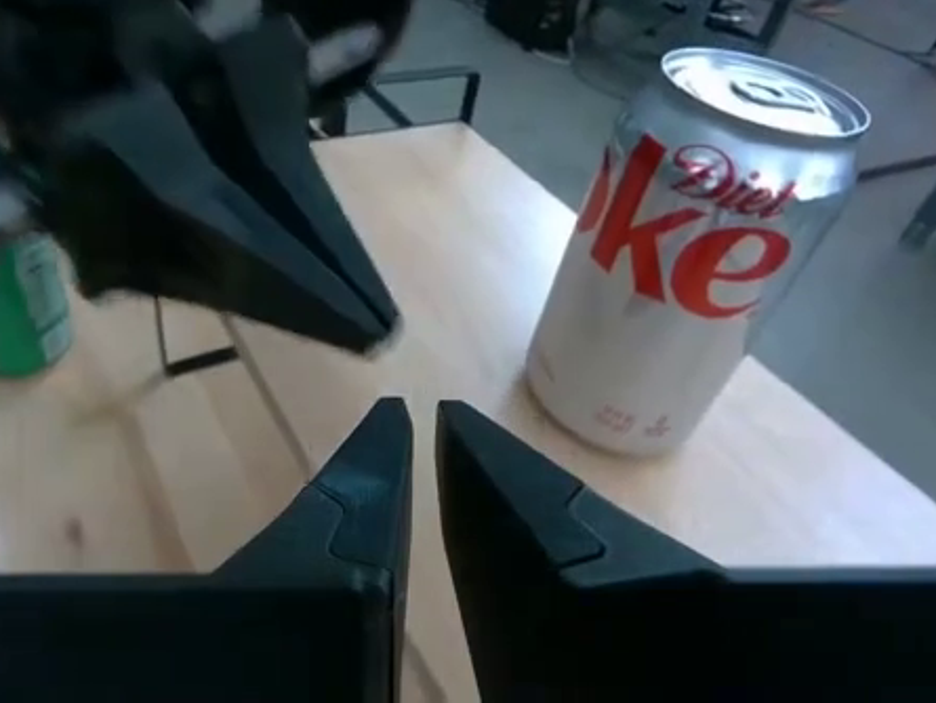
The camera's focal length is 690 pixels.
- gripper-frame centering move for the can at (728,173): right 0.079 m; up 0.030 m
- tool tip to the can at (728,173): 0.117 m
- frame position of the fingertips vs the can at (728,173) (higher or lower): lower
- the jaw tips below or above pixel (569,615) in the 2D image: above
